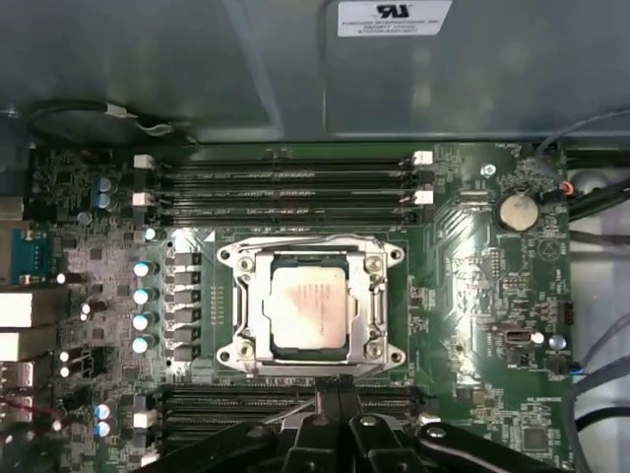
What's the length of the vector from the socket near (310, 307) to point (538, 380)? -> The distance is about 0.131 m.
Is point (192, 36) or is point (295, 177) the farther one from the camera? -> point (295, 177)
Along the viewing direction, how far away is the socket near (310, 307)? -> 0.207 m.
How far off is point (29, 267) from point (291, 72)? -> Close to 0.181 m.
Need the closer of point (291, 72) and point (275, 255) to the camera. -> Point (291, 72) is closer.
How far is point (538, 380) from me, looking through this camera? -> The camera is 0.210 m from point (538, 380).
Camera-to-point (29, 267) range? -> Roughly 0.213 m.
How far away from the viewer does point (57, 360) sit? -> About 0.217 m.
